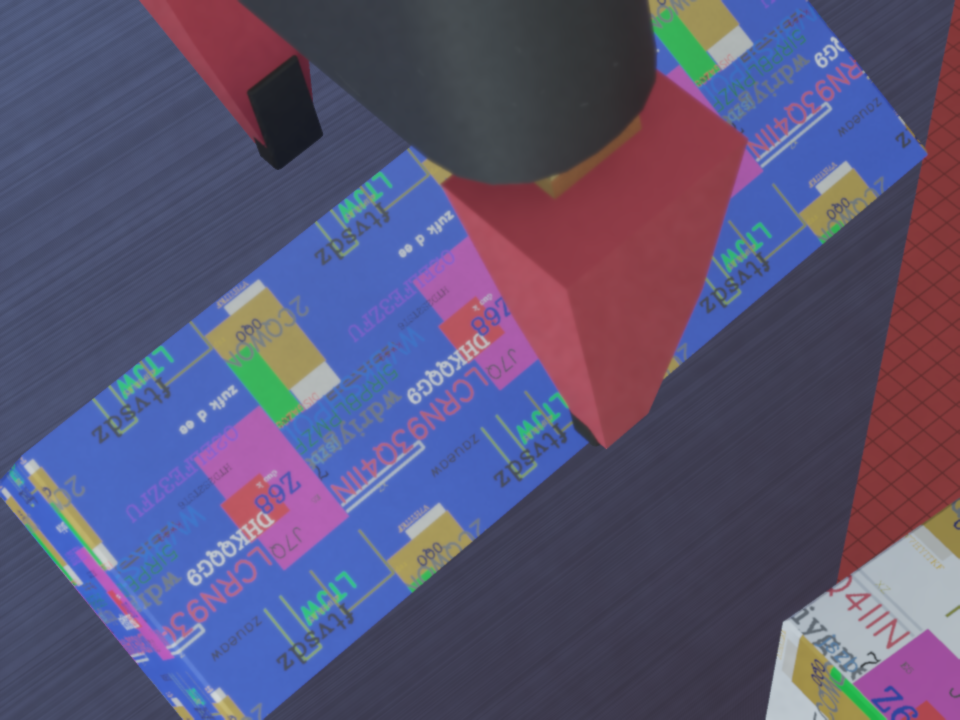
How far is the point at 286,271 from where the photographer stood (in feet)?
1.87

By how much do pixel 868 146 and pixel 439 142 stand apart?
159 mm

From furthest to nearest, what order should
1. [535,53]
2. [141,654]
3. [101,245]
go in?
[101,245] → [141,654] → [535,53]

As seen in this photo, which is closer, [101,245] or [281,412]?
[281,412]

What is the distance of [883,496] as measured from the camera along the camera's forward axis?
1932 mm

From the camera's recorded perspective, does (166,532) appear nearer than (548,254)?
No

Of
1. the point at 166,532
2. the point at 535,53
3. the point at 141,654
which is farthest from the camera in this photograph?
the point at 141,654

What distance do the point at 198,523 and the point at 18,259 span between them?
1.243 feet

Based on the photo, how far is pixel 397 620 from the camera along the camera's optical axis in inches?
50.68

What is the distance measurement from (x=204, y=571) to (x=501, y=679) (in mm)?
865

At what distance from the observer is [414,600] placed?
1286mm

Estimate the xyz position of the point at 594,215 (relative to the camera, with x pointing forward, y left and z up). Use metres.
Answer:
(0.479, -0.019, 0.024)

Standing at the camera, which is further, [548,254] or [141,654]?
[141,654]

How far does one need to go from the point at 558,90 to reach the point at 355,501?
13.6 cm

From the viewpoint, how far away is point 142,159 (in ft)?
3.06

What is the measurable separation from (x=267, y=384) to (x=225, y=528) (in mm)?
29

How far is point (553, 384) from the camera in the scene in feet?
1.90

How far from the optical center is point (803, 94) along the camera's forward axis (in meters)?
0.60

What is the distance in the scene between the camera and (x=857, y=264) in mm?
1396

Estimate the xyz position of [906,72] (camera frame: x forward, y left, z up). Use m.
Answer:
(1.297, -0.191, 0.129)

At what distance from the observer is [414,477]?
57.0 cm

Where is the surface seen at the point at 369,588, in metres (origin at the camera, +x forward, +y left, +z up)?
(0.565, 0.022, -0.045)
